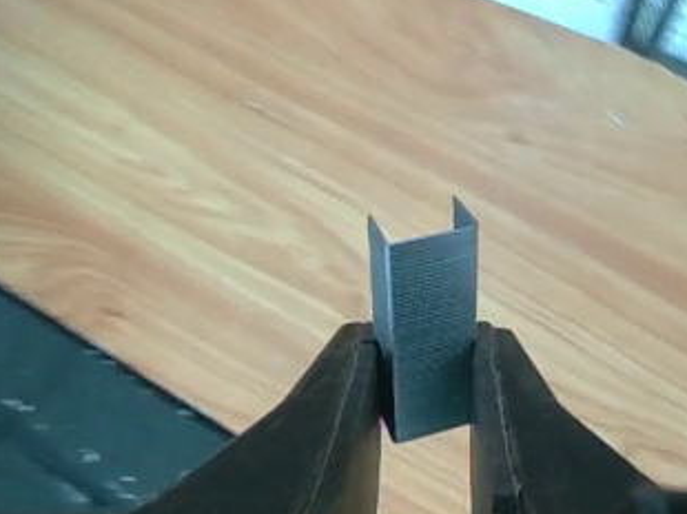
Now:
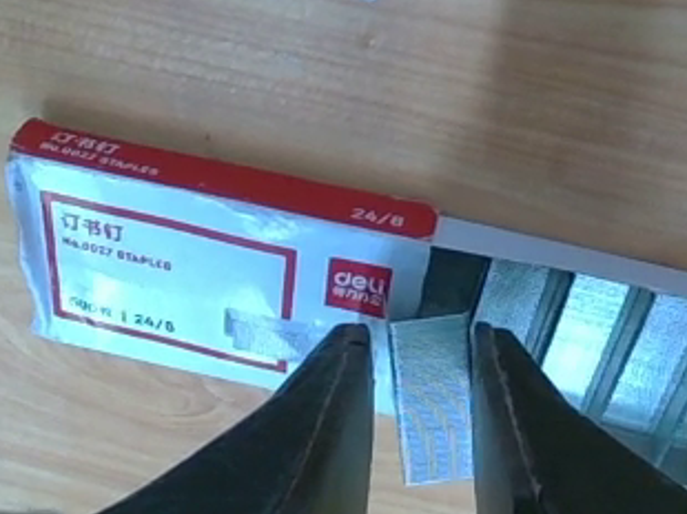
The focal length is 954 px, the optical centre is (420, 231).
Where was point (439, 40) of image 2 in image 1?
out of view
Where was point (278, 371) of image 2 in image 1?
out of view
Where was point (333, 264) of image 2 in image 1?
out of view
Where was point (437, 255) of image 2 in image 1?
out of view
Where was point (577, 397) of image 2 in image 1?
out of view
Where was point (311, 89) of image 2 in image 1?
out of view
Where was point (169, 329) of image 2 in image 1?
out of view
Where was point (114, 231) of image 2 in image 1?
out of view
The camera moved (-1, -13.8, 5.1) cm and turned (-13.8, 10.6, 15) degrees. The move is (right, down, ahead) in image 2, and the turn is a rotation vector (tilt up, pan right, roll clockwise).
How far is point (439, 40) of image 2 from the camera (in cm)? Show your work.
In image 1: out of view, so can't triangulate
Depth by eye ≈ 13.7 cm
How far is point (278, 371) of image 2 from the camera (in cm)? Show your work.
In image 1: out of view, so can't triangulate
Depth by eye ≈ 16.3 cm
